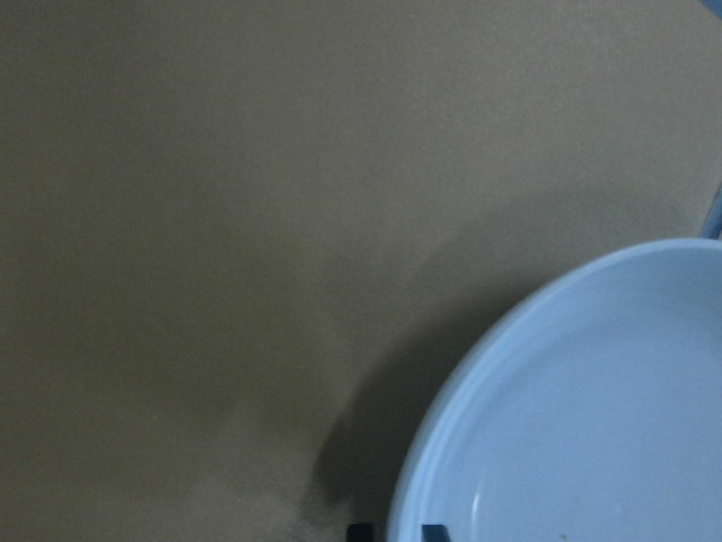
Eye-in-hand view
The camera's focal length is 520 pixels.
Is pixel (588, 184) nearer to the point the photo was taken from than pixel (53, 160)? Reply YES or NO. NO
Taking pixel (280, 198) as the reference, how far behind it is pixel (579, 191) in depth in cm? about 3.0 centimetres
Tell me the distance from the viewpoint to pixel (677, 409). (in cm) about 19.5 centimetres
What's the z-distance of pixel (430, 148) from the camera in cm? about 17.3 centimetres
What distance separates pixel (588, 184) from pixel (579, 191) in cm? about 0.5 centimetres
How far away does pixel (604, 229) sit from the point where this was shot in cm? about 19.3 centimetres
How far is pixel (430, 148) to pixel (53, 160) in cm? about 11.1 centimetres
